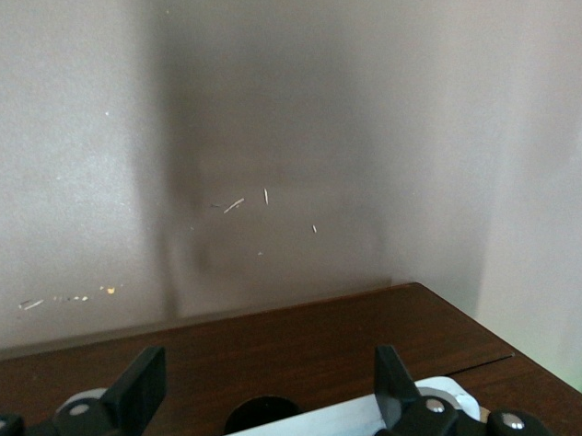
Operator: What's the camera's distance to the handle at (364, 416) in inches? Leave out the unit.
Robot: 5.9
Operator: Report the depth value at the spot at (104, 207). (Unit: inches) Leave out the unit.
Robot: 8.9
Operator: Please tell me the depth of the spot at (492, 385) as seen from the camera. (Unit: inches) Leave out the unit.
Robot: 7.7
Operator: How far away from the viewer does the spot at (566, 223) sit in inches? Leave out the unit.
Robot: 14.5
